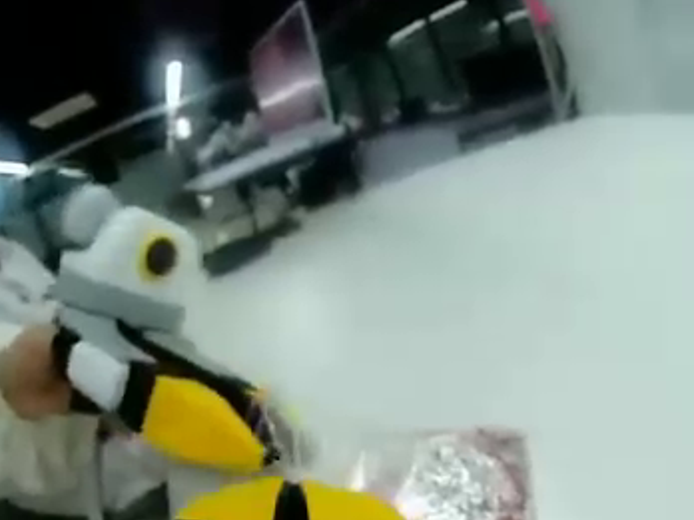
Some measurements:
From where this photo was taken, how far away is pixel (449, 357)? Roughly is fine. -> 269 mm from the camera.
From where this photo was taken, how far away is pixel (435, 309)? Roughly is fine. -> 336 mm from the camera.
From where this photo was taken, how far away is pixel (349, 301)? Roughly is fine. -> 398 mm from the camera.
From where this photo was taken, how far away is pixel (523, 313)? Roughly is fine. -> 289 mm from the camera.
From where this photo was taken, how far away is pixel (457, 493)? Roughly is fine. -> 157 mm from the camera.
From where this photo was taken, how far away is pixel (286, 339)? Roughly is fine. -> 362 mm from the camera.
